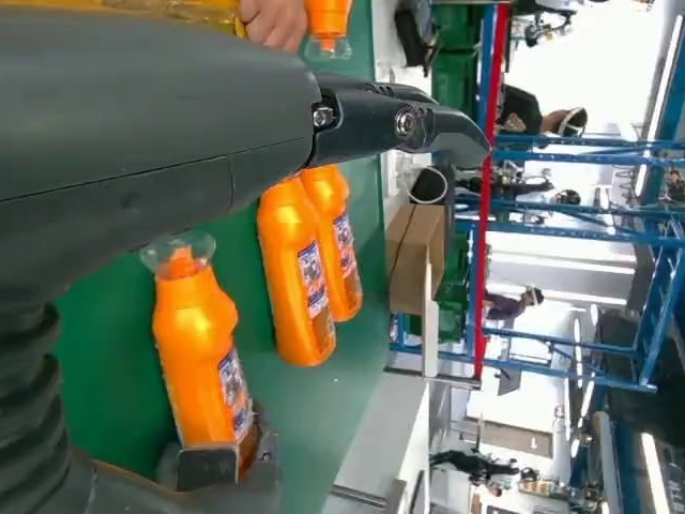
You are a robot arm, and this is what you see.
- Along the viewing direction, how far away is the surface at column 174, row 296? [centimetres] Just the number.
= 39.0
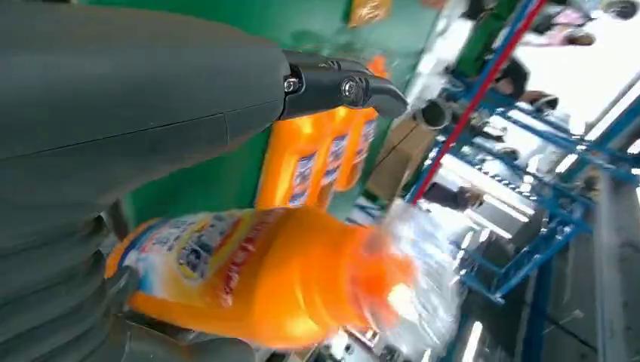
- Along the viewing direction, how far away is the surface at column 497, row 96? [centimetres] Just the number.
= 273.9
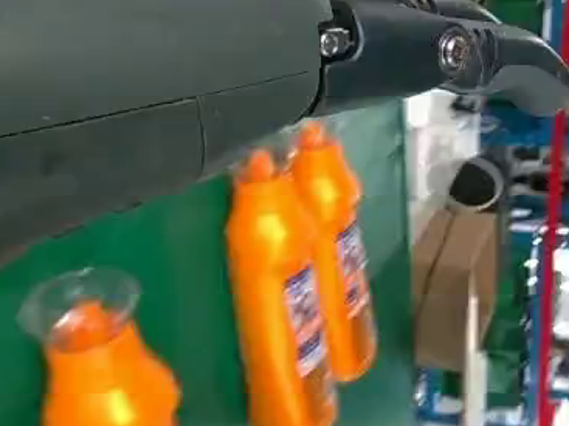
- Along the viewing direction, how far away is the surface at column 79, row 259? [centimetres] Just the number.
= 44.8
